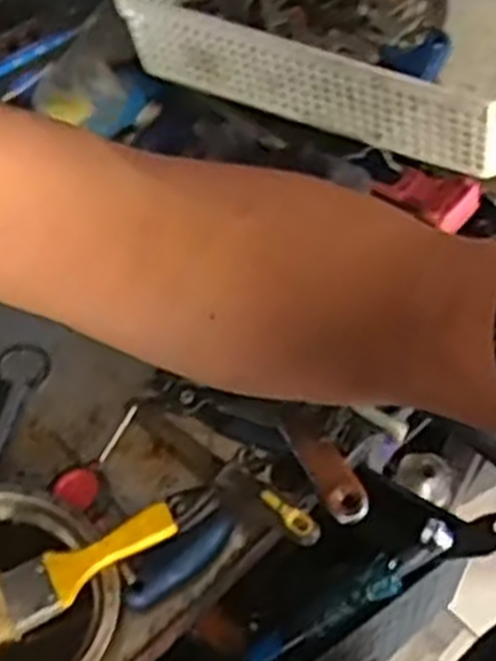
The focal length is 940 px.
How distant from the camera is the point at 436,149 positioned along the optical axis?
2.161ft

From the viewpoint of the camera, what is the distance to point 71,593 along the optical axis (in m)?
0.595

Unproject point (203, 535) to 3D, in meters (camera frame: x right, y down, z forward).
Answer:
(-0.029, 0.136, 0.626)

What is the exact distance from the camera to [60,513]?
62.4 cm

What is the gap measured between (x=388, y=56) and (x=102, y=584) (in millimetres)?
427

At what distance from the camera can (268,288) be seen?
32.4cm

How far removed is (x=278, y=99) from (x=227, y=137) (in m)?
0.050

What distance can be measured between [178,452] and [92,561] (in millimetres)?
105

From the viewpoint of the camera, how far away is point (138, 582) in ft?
1.992

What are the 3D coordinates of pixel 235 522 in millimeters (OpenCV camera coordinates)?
(-8, 129, 636)

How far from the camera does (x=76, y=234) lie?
276 millimetres

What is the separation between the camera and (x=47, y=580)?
59.7cm

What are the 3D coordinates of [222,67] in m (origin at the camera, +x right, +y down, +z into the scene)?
(-0.019, -0.200, 0.710)

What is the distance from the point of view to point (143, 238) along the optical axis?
0.288 m

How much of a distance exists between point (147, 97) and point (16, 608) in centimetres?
43.8

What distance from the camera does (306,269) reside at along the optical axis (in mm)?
330
